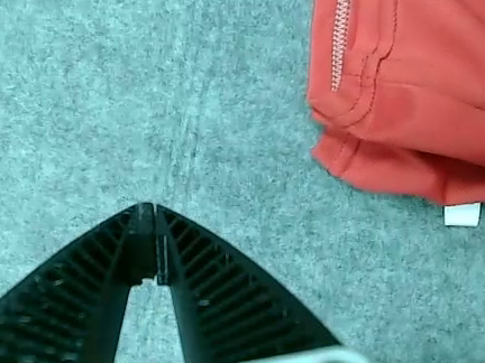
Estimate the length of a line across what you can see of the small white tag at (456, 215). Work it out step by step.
Actual size ≈ 1.6 cm
Edges: (444, 215), (479, 215)
Size in the image = 479 - 444 = 35 px
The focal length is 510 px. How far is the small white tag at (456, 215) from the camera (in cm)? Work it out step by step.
Depth = focal length * actual size / size in the image = 510 * 1.6 / 35 = 23.3 cm
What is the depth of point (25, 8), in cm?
27.6
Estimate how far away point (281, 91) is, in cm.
25.2
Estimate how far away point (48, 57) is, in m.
0.274
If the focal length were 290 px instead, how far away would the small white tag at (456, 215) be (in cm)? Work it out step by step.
Depth = focal length * actual size / size in the image = 290 * 1.6 / 35 = 13.3 cm
